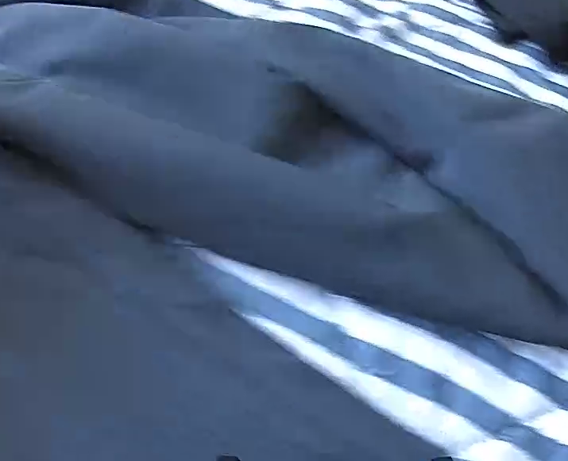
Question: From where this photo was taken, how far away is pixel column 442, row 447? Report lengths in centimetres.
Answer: 13.3

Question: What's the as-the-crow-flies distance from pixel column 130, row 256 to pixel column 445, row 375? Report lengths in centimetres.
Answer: 11.7

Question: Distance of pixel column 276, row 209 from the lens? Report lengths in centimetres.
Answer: 17.9

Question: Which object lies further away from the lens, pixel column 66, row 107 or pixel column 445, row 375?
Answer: pixel column 66, row 107

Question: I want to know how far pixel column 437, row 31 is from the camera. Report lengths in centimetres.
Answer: 26.0

